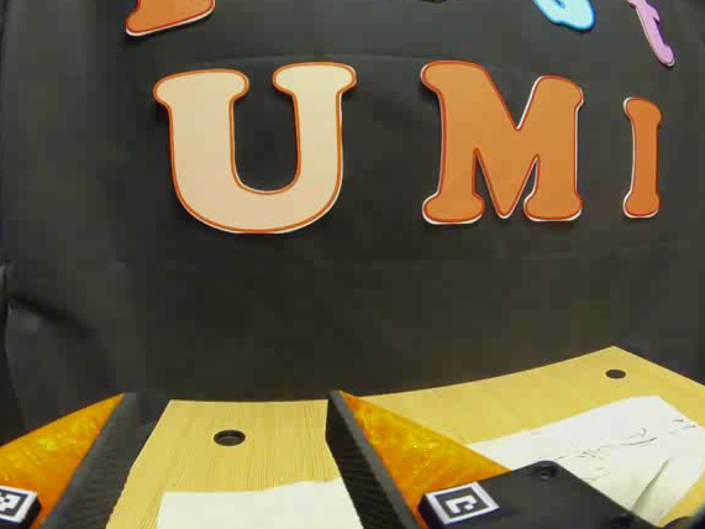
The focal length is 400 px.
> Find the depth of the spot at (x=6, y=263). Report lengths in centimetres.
46.3 centimeters
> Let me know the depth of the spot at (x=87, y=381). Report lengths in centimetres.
57.3 centimeters
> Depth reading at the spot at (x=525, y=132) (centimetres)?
68.6 centimeters
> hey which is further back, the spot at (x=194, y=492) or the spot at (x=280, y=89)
the spot at (x=280, y=89)
